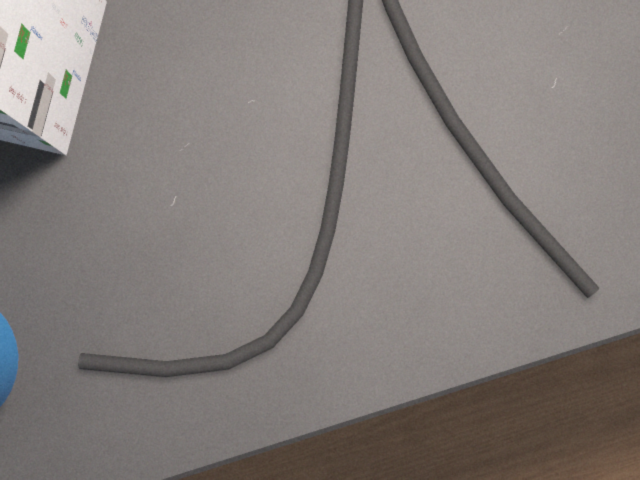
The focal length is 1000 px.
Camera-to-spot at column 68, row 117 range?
0.378 metres
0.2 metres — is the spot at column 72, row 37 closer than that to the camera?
no
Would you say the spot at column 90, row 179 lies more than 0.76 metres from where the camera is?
no
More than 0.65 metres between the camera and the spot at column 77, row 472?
no
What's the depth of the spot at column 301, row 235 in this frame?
0.385 metres
